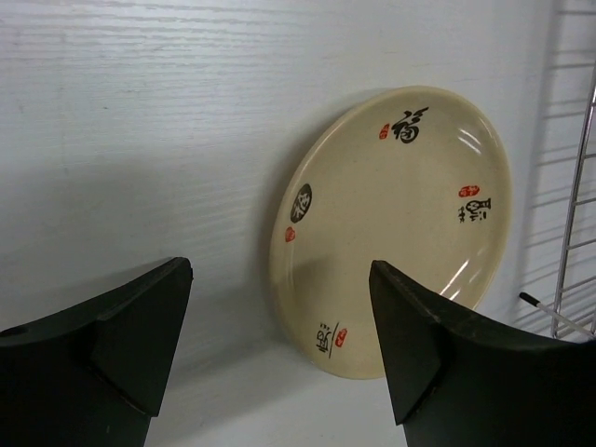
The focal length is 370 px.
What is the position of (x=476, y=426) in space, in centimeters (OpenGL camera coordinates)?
(3.4, -3.7, -6.7)

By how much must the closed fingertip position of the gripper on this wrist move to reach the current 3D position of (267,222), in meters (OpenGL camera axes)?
(-0.005, 0.019, -0.016)

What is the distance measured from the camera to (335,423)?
0.221m

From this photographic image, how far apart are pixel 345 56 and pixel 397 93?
2.8 cm

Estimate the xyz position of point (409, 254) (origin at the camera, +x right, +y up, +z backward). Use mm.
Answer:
(67, -16, -205)

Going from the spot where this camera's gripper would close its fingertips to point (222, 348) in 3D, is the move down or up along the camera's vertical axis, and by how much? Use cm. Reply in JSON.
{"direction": "down", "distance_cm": 4.1}

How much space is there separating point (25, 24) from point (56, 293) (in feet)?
0.300

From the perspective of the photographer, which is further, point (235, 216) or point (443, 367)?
point (235, 216)

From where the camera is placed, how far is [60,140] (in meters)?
0.124

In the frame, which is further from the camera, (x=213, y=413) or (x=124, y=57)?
(x=213, y=413)

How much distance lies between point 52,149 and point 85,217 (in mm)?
26

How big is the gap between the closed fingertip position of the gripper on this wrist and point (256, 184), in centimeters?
3.7

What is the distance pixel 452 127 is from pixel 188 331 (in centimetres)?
16.3

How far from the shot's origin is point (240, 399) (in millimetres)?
187

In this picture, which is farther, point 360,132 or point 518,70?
point 518,70

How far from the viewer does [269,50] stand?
145 millimetres

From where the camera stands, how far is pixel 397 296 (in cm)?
10.9

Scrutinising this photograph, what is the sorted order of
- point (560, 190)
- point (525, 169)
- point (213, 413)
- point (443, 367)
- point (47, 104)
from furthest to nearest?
point (560, 190) > point (525, 169) > point (213, 413) > point (47, 104) > point (443, 367)

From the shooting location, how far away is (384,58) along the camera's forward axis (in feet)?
0.549

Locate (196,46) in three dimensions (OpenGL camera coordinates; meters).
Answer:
(-0.035, 0.066, -0.133)

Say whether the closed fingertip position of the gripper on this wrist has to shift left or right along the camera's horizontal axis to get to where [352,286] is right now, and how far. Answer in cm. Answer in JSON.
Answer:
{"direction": "right", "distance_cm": 3.8}

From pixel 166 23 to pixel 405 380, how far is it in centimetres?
14.0

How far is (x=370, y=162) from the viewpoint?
7.00 inches

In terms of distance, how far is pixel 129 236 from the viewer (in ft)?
0.467

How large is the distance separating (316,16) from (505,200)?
148 mm

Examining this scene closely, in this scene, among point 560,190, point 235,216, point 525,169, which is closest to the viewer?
point 235,216

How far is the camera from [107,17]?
12.0 cm
